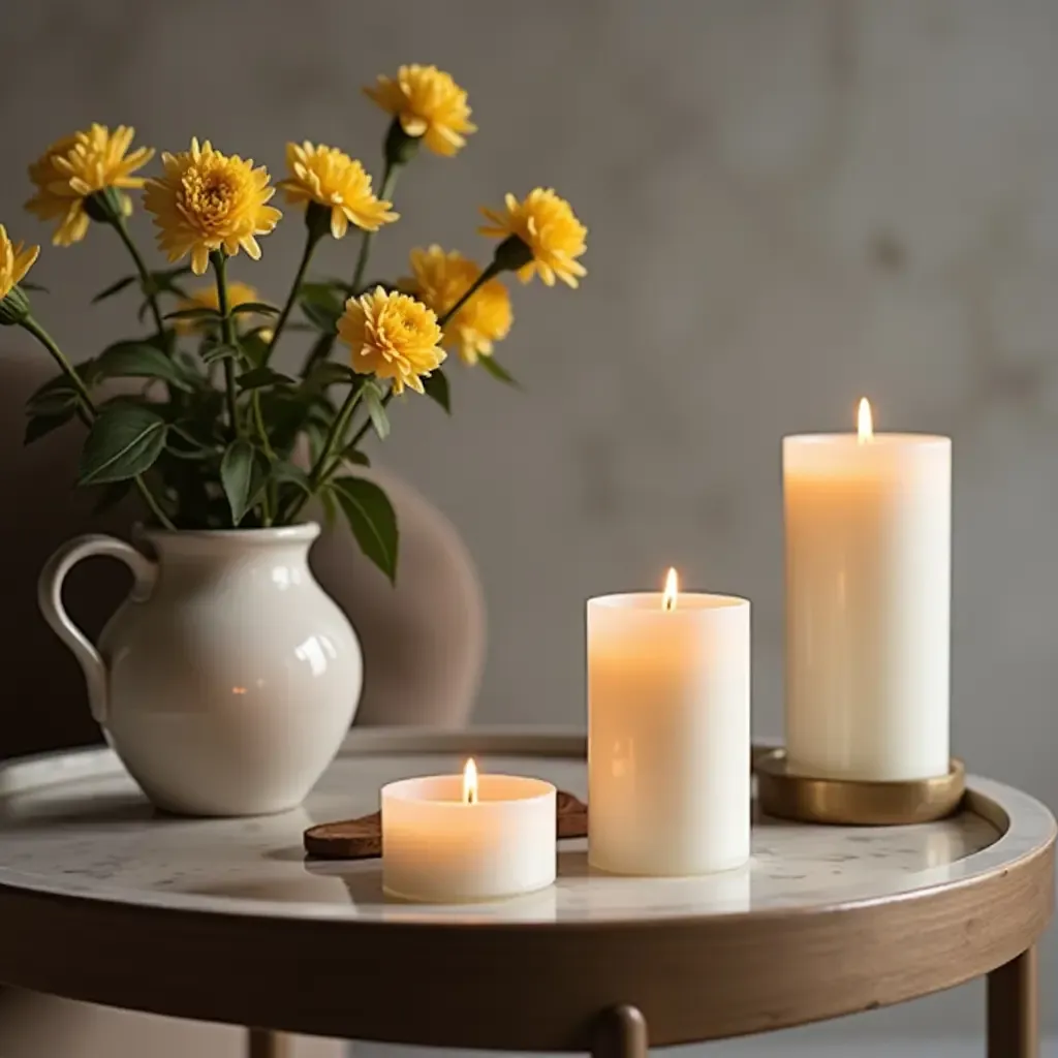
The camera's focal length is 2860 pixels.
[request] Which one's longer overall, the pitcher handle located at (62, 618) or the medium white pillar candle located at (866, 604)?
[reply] medium white pillar candle
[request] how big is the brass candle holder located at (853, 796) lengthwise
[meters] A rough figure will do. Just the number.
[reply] 0.1
